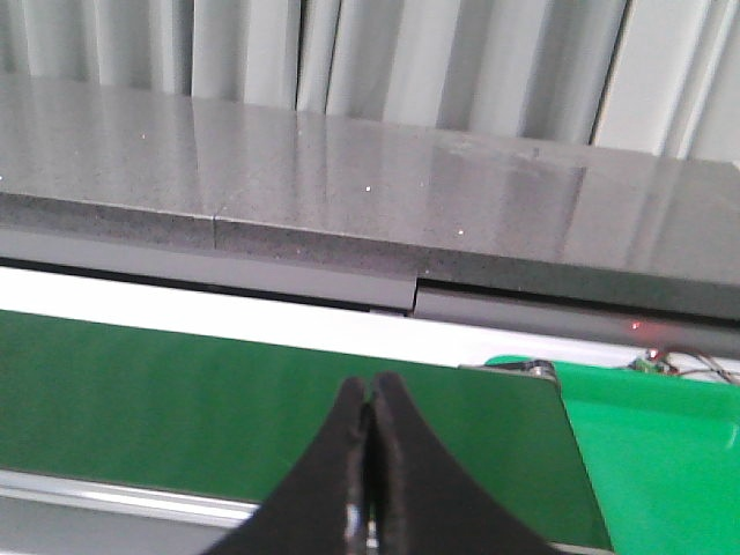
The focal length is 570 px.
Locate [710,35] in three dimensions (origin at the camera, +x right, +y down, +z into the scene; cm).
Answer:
(61.2, -40.7, 102.0)

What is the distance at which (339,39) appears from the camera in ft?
3.509

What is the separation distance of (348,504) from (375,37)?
3.680ft

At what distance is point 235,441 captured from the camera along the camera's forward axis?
35.3 cm

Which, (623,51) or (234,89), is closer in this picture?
(623,51)

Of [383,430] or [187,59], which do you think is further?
[187,59]

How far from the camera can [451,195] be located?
748mm

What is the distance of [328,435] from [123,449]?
298mm

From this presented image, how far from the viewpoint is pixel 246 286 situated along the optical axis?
2.097ft

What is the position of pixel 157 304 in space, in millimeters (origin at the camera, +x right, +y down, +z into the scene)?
(-219, 43, 601)

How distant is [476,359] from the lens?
1.913 feet

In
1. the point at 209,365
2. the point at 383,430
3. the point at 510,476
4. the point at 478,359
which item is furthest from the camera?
the point at 478,359

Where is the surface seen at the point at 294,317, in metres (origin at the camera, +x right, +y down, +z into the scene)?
(-0.077, 0.057, 0.611)

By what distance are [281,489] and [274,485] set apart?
0.894 ft

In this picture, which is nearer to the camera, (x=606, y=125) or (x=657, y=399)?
(x=657, y=399)

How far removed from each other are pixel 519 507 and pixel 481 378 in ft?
0.385

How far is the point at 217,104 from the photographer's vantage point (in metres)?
1.094

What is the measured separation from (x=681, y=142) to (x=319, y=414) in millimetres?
1024

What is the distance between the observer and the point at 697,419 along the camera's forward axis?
0.526 m

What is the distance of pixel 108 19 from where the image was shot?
1.097 metres

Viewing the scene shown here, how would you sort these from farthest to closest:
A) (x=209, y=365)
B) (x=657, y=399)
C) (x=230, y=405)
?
1. (x=657, y=399)
2. (x=209, y=365)
3. (x=230, y=405)

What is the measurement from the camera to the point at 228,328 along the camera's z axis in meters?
0.579

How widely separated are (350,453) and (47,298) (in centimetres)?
59.8
